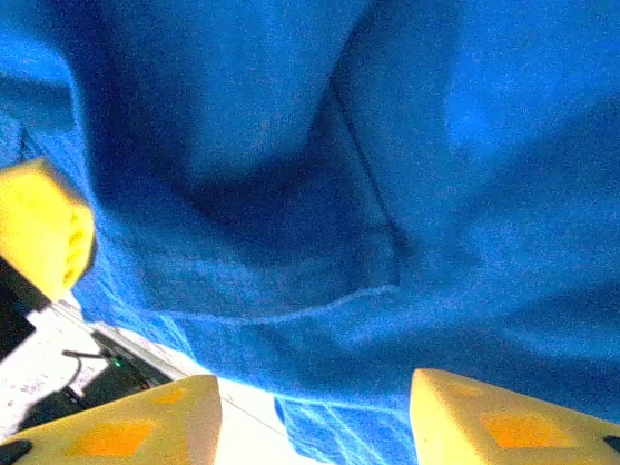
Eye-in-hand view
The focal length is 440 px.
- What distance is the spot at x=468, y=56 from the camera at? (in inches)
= 3.5
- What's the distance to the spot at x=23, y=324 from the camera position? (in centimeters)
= 18.7
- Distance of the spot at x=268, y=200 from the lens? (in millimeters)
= 128
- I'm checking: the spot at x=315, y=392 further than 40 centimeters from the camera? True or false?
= False.
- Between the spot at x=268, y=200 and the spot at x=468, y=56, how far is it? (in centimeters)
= 6.6
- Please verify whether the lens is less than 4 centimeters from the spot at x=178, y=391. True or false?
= False.
